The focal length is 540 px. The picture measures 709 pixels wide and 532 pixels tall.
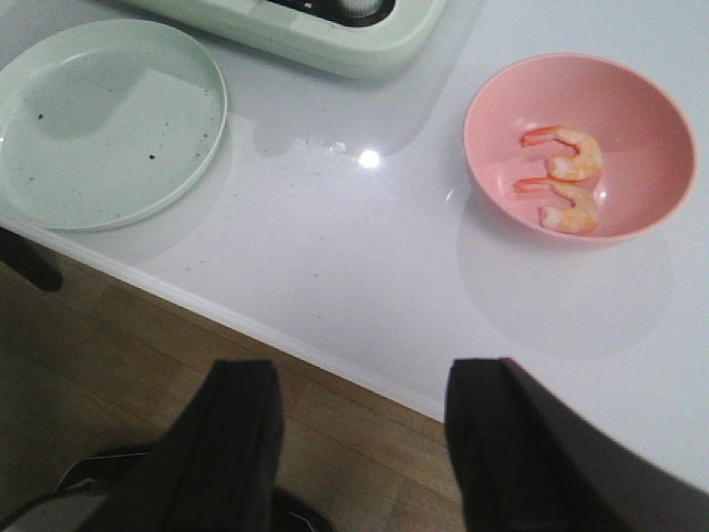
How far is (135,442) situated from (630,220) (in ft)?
3.491

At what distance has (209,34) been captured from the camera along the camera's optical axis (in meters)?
0.447

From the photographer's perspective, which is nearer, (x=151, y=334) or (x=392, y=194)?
(x=392, y=194)

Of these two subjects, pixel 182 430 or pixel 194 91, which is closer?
pixel 182 430

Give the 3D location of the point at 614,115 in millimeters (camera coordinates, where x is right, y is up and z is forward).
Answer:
(175, 91, 365)

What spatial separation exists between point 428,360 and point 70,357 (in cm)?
108.4

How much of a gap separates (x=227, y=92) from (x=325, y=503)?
0.851 meters

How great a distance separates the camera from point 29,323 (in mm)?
1222

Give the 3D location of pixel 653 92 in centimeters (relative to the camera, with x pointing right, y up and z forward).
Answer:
(18.8, 10.0, 34.2)

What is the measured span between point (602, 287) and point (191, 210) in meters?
0.281

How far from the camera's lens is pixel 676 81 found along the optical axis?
415mm

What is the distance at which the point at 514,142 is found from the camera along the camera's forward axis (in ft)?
1.251

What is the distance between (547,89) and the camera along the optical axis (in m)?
0.367

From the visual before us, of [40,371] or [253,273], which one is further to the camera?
[40,371]

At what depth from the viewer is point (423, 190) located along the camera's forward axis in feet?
1.266

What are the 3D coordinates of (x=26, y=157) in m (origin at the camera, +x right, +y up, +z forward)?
(-0.237, 0.069, 0.401)

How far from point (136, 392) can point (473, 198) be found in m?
0.994

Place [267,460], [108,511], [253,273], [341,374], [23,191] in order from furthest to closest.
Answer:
[23,191] > [253,273] > [341,374] > [267,460] > [108,511]

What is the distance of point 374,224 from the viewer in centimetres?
37.6

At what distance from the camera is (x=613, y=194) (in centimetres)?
36.0

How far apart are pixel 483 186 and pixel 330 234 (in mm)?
111

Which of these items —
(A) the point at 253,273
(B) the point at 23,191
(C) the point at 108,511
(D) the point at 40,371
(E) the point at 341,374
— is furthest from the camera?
(D) the point at 40,371

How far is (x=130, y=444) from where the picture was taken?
3.641ft
